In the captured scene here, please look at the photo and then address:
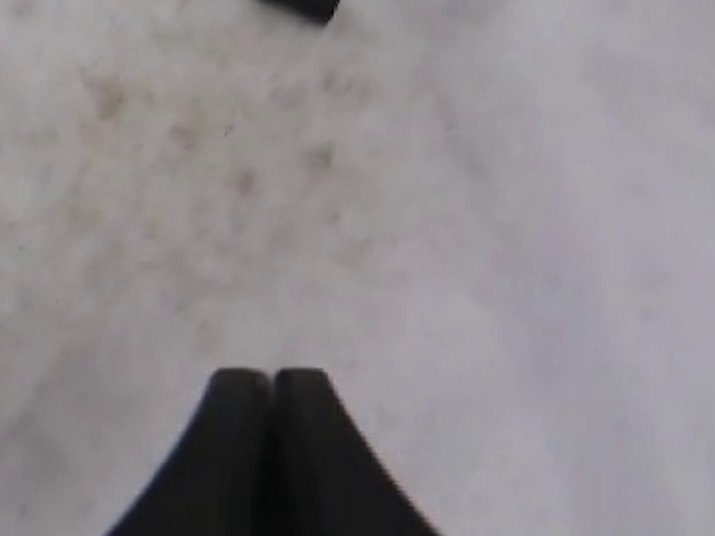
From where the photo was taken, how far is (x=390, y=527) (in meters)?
0.084

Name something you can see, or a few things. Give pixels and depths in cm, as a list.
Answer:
- white cloth (565, 232): 40.1 cm

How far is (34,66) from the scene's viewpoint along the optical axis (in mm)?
326

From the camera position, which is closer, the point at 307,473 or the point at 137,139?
the point at 307,473

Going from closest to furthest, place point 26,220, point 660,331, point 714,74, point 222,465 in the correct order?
point 222,465 < point 26,220 < point 660,331 < point 714,74

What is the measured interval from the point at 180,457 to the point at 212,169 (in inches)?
10.17

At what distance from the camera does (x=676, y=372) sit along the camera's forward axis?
40.2cm

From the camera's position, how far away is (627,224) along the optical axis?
16.34 inches

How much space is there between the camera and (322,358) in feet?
1.118

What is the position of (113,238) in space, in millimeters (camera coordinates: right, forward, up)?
(-81, 321, 10)

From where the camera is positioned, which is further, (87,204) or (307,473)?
(87,204)

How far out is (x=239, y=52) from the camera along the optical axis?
1.190 feet

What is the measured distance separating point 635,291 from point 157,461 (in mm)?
205

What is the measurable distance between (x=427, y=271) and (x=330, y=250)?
3.9 centimetres

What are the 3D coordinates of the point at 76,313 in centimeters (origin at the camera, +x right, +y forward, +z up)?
(-9.0, 30.8, -1.5)

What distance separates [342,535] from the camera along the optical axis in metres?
0.083

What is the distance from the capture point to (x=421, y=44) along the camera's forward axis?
15.73 inches

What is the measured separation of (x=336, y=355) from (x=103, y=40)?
0.459ft
